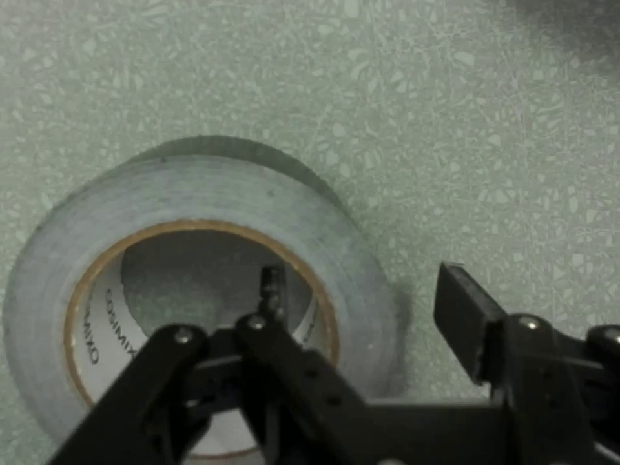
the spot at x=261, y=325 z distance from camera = 12 centimeters.
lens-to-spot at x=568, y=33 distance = 17 centimeters.
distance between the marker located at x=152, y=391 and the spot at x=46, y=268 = No marker visible.
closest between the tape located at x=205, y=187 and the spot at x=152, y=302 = The tape located at x=205, y=187.
